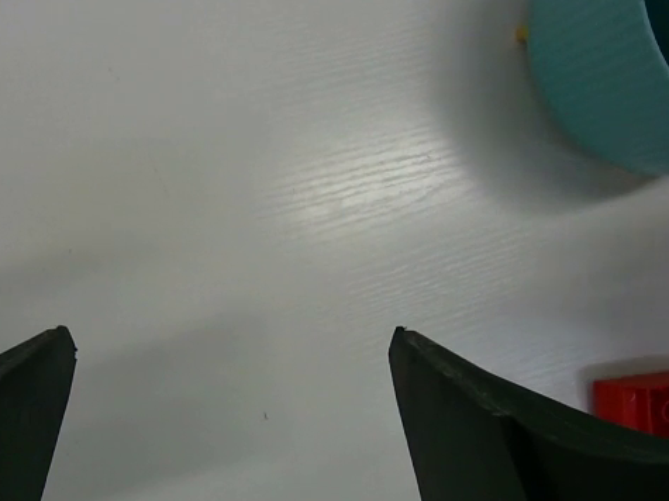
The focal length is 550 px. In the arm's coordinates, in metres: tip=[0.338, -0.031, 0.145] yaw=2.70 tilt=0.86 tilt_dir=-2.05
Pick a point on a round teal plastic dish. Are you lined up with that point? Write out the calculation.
Round teal plastic dish: pixel (613, 13)
Where the gripper would land, going straight down: (229, 306)
Gap right in the image ≈ 0.148 m
Gap up in the image ≈ 0.117 m
Image right, in the arm's axes = (cos(yaw), sin(yaw)) = (cos(2.70), sin(2.70)) = (-0.904, 0.427)
Image up, in the arm's axes = (-sin(yaw), cos(yaw)) = (-0.427, -0.904)
Move = gap right × image right + gap up × image up = 0.148 × (-0.904, 0.427) + 0.117 × (-0.427, -0.904) = (-0.184, -0.043) m
Target = tip + move = (0.338, -0.031) + (-0.184, -0.043) = (0.154, -0.074) m
Length of the move = √((-0.184)² + (-0.043)²) = 0.189 m
Lined up (within 0.02 m)? 0.189 ≥ 0.02, so no
